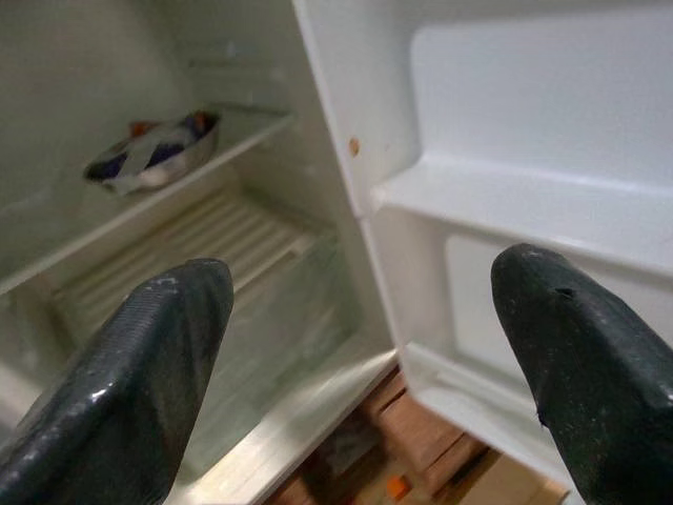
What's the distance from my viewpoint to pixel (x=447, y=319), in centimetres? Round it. About 53 centimetres from the camera.
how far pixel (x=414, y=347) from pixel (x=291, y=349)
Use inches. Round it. Close to 10 inches.
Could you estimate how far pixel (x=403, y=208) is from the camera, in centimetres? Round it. Around 38 centimetres.
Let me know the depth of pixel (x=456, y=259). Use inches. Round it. The camera is 19 inches from pixel (x=456, y=259).
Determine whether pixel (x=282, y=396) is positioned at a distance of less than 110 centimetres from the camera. yes
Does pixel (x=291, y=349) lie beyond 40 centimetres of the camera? yes
